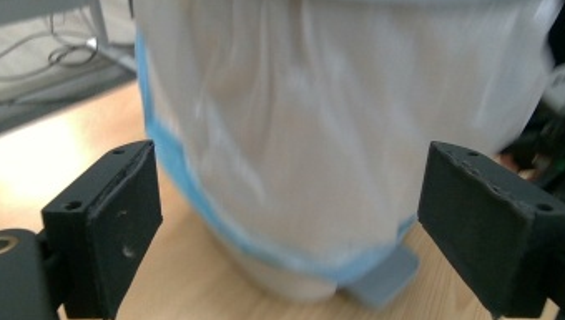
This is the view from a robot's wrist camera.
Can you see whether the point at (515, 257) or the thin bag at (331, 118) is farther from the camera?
The thin bag at (331, 118) is the more distant one.
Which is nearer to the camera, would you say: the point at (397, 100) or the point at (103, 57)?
It looks like the point at (397, 100) is nearer.
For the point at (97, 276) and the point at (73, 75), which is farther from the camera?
The point at (73, 75) is further away.
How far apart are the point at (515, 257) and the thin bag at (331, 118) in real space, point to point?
Around 0.11 m, point to point.
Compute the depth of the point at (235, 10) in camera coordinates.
About 0.15 m from the camera.
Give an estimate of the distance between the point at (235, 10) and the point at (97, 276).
I get 0.12 m.
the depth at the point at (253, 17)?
The camera is 0.15 m from the point at (253, 17).
